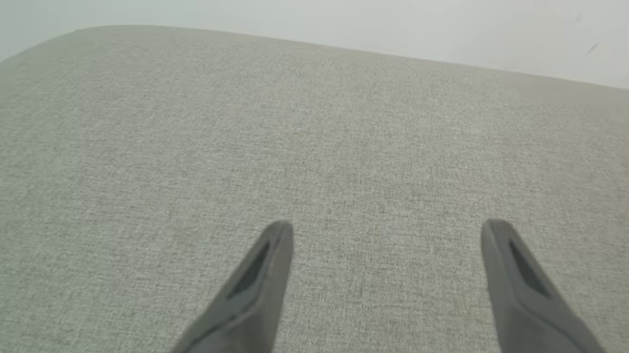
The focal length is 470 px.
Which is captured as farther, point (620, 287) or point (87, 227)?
point (87, 227)

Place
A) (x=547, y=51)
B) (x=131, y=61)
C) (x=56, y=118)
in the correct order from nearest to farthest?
(x=56, y=118) → (x=131, y=61) → (x=547, y=51)

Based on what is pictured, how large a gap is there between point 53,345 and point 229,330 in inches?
5.74

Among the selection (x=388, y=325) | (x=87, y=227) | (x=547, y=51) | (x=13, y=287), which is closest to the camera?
(x=388, y=325)

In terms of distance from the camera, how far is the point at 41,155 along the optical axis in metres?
0.28

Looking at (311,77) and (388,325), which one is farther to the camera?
(311,77)

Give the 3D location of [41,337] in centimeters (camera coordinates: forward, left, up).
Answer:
(19.2, 10.6, -6.4)

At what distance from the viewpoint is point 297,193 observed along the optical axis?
10.00 inches

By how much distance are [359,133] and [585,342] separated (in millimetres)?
248

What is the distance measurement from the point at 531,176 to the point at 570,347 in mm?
229

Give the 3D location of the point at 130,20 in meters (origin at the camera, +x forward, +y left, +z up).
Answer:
(0.683, 0.240, 0.207)

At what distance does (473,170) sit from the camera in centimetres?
27.4

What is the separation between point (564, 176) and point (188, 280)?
0.23 metres

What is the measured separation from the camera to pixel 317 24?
641 millimetres

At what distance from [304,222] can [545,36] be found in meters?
0.52

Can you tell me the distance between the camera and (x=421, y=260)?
0.708ft

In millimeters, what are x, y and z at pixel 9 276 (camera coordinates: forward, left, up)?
(215, 130, -44)

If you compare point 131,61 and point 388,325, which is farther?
point 131,61

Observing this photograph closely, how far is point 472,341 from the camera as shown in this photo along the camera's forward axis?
183mm

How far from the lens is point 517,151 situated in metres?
0.30

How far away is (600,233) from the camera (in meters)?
0.23

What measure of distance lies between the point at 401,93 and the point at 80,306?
263mm

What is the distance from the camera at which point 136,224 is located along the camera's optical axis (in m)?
0.24
